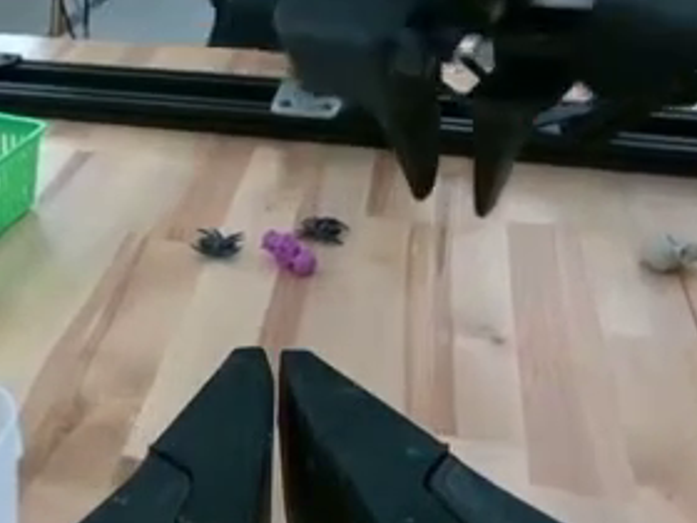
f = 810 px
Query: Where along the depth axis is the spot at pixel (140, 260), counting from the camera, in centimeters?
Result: 47.1
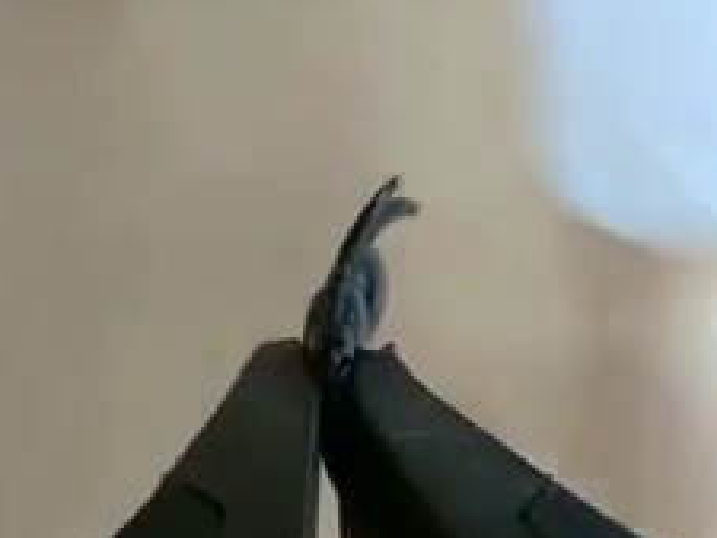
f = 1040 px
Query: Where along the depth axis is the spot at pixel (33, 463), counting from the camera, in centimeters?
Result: 14.5
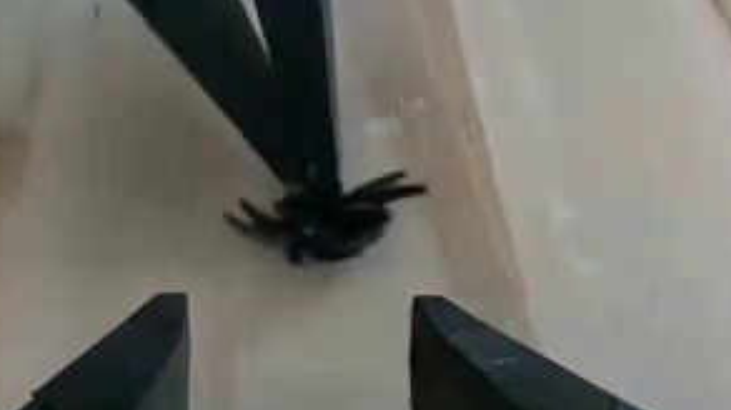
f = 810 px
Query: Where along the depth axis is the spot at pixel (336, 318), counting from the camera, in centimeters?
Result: 13.0
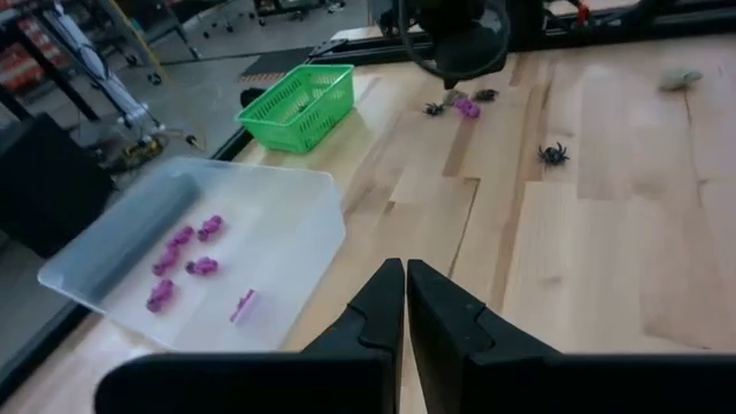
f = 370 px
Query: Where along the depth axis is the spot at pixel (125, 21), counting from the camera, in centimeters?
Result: 358.4
